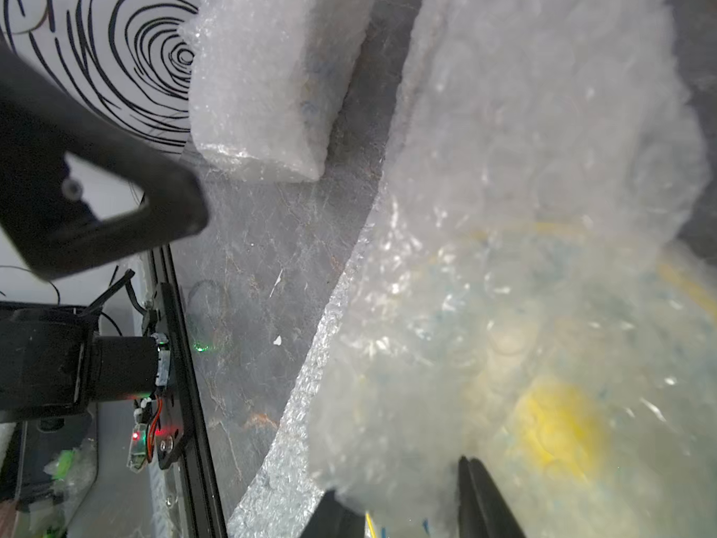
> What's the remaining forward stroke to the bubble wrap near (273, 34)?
Around 16.9 cm forward.
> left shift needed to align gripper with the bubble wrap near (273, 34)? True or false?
True.
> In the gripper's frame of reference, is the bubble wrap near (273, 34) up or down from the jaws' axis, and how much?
A correction of 11.2 cm up.
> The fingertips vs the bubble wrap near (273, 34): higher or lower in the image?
In the image, the fingertips appear lower than the bubble wrap near (273, 34).
